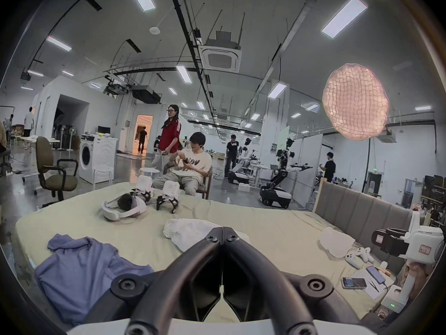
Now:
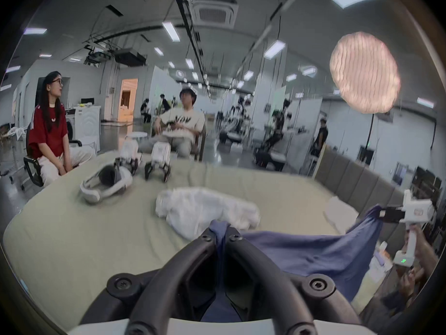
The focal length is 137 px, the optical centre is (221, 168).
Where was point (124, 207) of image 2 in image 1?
[137, 228]
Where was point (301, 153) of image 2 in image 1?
[306, 189]
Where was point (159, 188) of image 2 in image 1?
[167, 216]
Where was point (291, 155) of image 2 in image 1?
[297, 192]
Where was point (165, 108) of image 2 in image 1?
[177, 146]
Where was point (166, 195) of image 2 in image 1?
[172, 221]
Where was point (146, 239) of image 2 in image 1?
[153, 252]
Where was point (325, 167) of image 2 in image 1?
[323, 199]
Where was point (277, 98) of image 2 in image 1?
[282, 137]
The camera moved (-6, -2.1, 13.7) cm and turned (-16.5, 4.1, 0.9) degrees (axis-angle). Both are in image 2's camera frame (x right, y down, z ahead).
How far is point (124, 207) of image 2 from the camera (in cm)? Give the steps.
Match in image 1: (137, 228)
Lens distortion: too large to triangulate
Depth by eye ≈ 43.8 cm
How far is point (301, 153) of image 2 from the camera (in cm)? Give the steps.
Match in image 1: (306, 189)
Lens distortion: too large to triangulate
Depth by eye ≈ 283.1 cm
